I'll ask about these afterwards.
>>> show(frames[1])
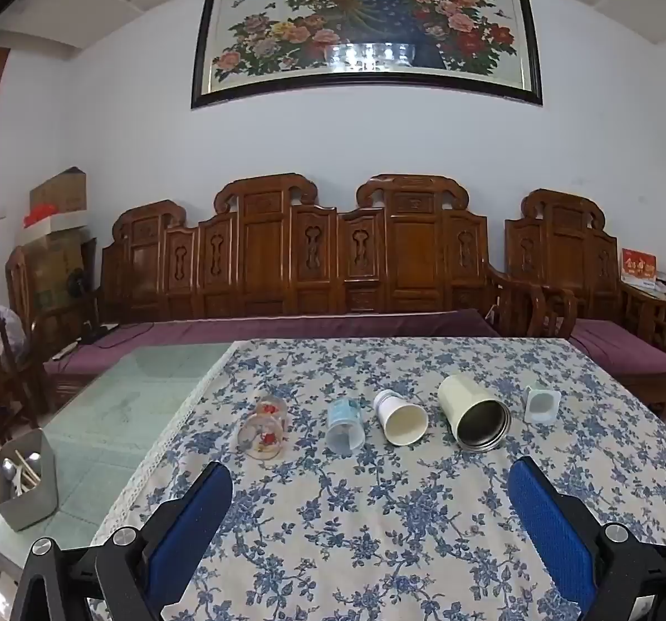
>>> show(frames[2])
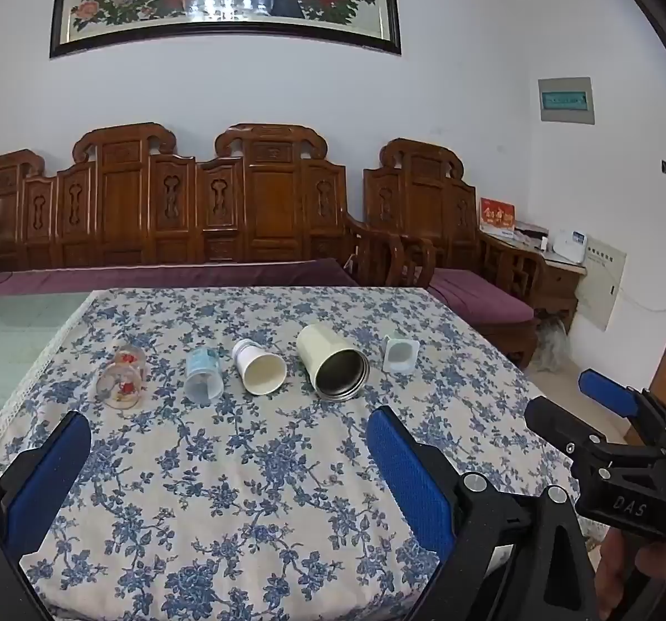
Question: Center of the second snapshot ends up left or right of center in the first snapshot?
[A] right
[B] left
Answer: A

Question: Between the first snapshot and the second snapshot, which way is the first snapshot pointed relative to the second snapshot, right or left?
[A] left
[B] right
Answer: A

